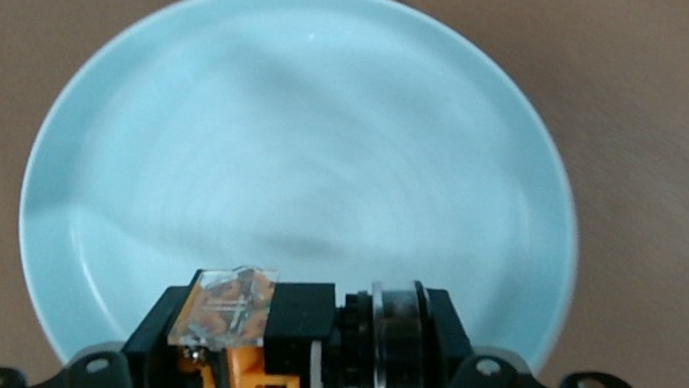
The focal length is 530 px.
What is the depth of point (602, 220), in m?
0.19
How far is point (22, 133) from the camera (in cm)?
18.6
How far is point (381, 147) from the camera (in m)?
0.18
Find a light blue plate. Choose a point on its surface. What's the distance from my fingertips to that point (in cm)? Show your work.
Where the fingertips would meet: at (306, 328), depth ≈ 16.4 cm
Light blue plate: at (312, 130), depth ≈ 18.1 cm
Forward = object depth − fingertip depth = 18.1 − 16.4 = 1.7 cm
Right of the fingertips ≈ 0.1 cm
Down from the fingertips ≈ -6.2 cm
Straight-line distance = √(forward² + right² + down²) = √(1.7² + 0.1² + (-6.2)²) = 6.4 cm
